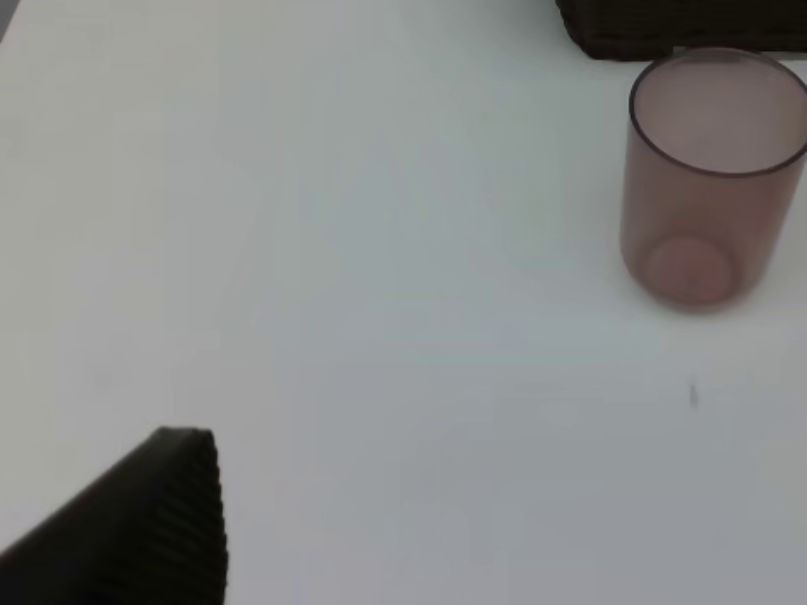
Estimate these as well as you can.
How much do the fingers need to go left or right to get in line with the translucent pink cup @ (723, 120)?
About 0.085m right.

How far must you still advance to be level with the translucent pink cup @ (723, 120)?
0.284m forward.

